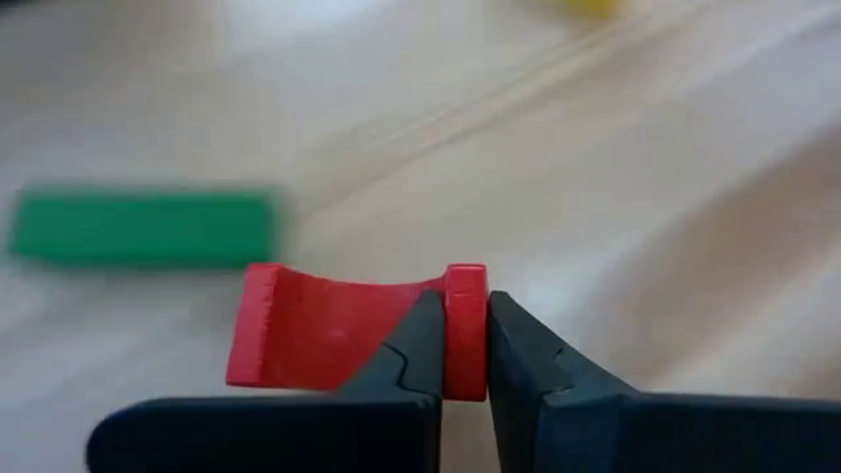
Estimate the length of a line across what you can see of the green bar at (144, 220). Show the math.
Real size ≈ 2.5 cm
Edge pixels: (144, 187), (144, 267)
Size in the image = 267 - 187 = 80 px
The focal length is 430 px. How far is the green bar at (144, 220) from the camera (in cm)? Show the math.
Distance from the camera = focal length · real size / size in the image = 430 · 2.5 / 80 = 13.4 cm
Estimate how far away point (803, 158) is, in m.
0.179
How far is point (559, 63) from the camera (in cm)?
17.6
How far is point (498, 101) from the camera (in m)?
0.168
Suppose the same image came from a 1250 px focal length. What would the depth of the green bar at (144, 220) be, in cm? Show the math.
Distance from the camera = focal length · real size / size in the image = 1250 · 2.5 / 80 = 39.1 cm
